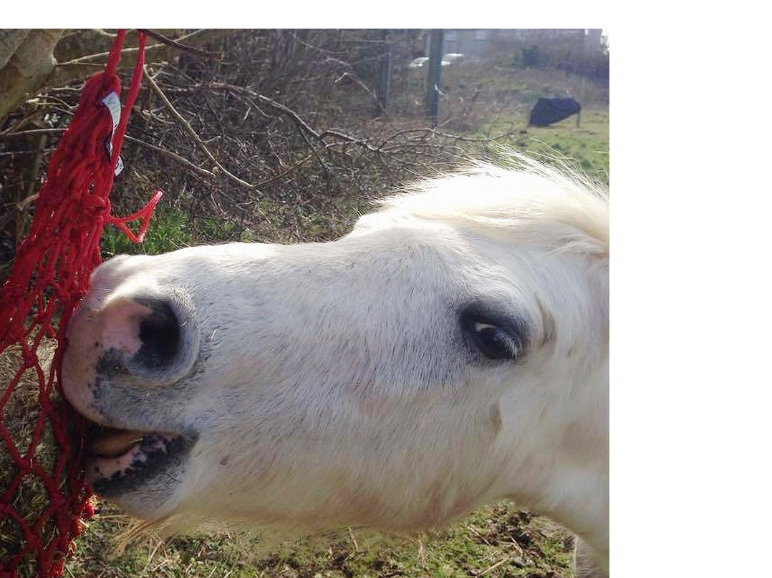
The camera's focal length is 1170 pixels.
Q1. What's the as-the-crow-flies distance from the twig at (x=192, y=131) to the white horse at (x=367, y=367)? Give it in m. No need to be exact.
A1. about 0.6 m

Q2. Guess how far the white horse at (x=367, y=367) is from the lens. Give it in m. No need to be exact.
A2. about 1.1 m

